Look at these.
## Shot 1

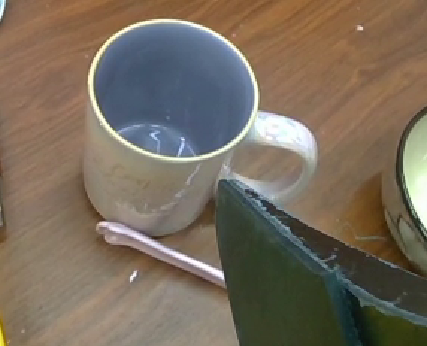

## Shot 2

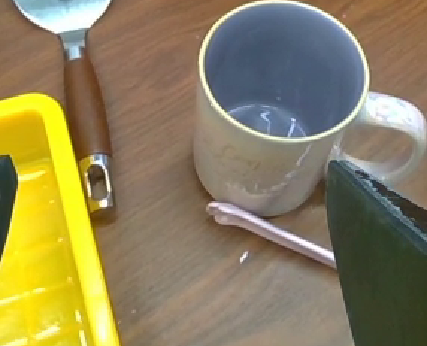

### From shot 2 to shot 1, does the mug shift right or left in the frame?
left

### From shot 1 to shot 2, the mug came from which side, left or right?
left

